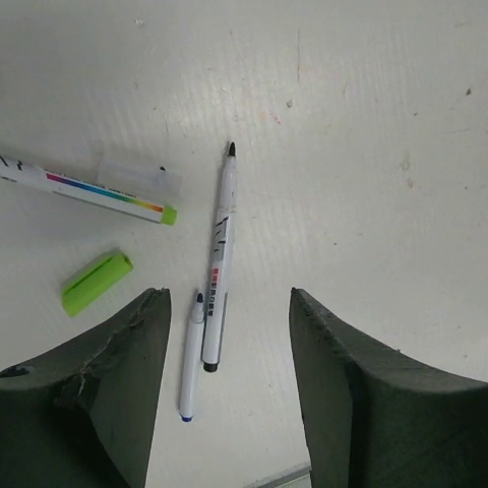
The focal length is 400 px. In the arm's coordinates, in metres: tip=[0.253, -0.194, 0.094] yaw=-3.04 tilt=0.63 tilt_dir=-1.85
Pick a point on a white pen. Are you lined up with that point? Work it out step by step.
White pen: at (224, 229)
Where the gripper would land if lowered vertically: (193, 241)
Offset right in the picture ≈ 0.015 m
Offset up in the picture ≈ 0.008 m
Picture right, in the arm's axes = (cos(yaw), sin(yaw)) = (cos(-3.04), sin(-3.04)) = (-0.995, -0.101)
Picture up, in the arm's axes = (-sin(yaw), cos(yaw)) = (0.101, -0.995)
Move = offset right · picture right + offset up · picture up = 0.015 · (-0.995, -0.101) + 0.008 · (0.101, -0.995) = (-0.014, -0.009) m
Target = tip + move = (0.253, -0.194) + (-0.014, -0.009) = (0.239, -0.203) m
Length of the move = √((-0.014)² + (-0.009)²) = 0.017 m
Lined up (within 0.02 m)? 0.017 < 0.02, so yes
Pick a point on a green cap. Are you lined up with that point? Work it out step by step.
Green cap: at (93, 282)
Where the gripper would land if lowered vertically: (193, 241)
Offset right in the picture ≈ -0.055 m
Offset up in the picture ≈ -0.017 m
Picture right, in the arm's axes = (cos(yaw), sin(yaw)) = (cos(-3.04), sin(-3.04)) = (-0.995, -0.101)
Picture up, in the arm's axes = (-sin(yaw), cos(yaw)) = (0.101, -0.995)
Move = offset right · picture right + offset up · picture up = -0.055 · (-0.995, -0.101) + (-0.017) · (0.101, -0.995) = (0.053, 0.022) m
Target = tip + move = (0.253, -0.194) + (0.053, 0.022) = (0.306, -0.172) m
Length of the move = √(0.053² + 0.022²) = 0.057 m
Lined up (within 0.02 m)? 0.057 ≥ 0.02, so no
